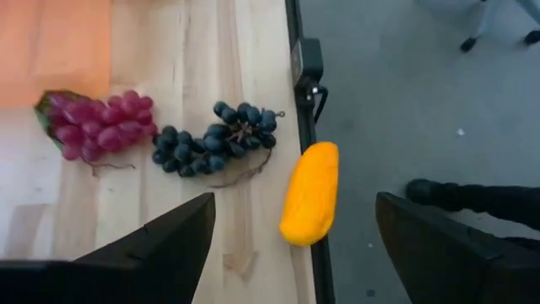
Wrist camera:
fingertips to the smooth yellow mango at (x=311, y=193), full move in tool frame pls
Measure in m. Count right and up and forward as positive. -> (0.029, -0.075, 0.147)
